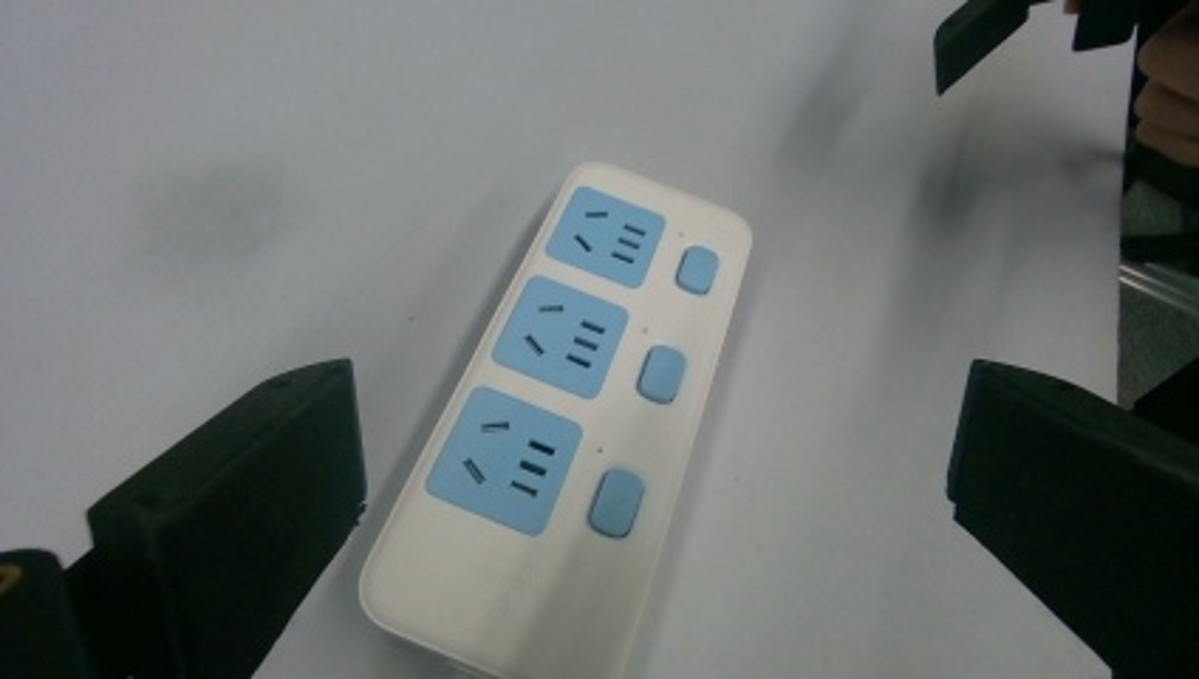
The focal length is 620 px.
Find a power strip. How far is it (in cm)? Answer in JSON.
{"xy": [513, 555], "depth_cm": 16.0}
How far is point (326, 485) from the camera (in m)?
0.080
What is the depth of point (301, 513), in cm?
7.5
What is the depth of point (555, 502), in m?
0.168
